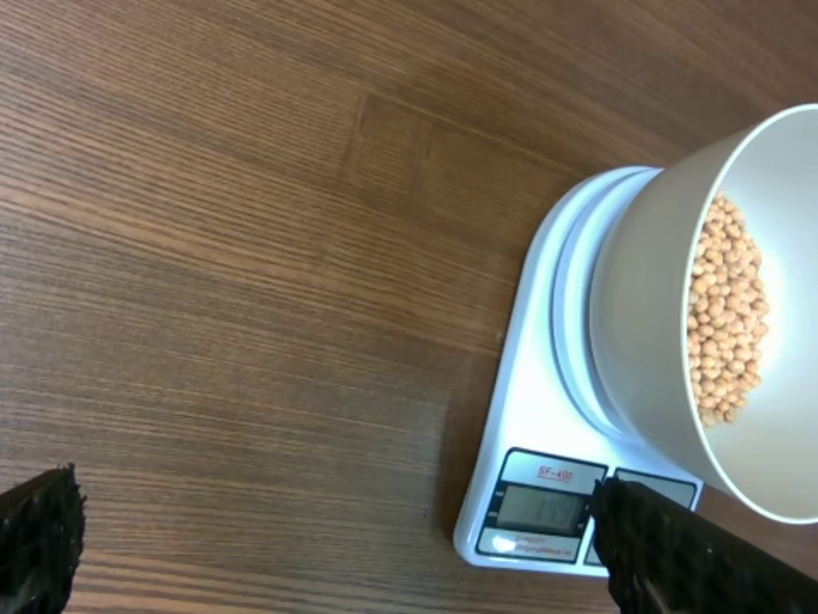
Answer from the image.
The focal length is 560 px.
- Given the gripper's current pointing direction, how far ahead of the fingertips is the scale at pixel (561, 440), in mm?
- 144 millimetres
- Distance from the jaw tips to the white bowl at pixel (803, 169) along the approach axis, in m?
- 0.186 metres
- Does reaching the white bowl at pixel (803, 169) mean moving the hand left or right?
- Right
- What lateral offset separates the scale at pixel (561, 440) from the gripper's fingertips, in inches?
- Right by 4.0 inches
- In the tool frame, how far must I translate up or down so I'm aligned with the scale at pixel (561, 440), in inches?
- Down by 4.1 inches
